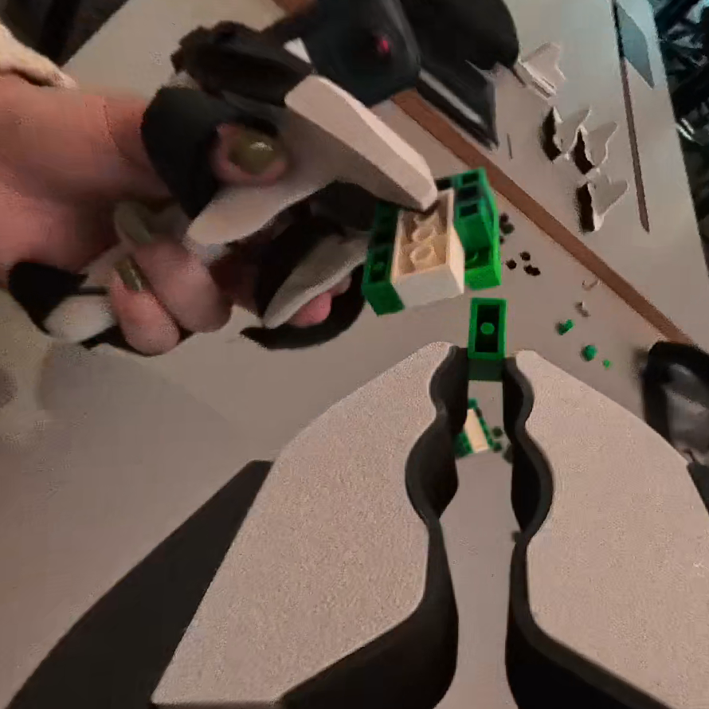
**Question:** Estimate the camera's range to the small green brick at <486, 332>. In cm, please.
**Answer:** 14.0 cm

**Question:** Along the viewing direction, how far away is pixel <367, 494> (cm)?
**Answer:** 8.8 cm

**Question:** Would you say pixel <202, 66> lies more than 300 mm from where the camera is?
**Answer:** No

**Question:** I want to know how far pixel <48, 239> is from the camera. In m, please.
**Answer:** 0.250 m

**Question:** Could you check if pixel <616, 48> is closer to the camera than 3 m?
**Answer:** Yes

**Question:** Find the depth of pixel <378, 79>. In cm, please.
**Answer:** 29.6 cm

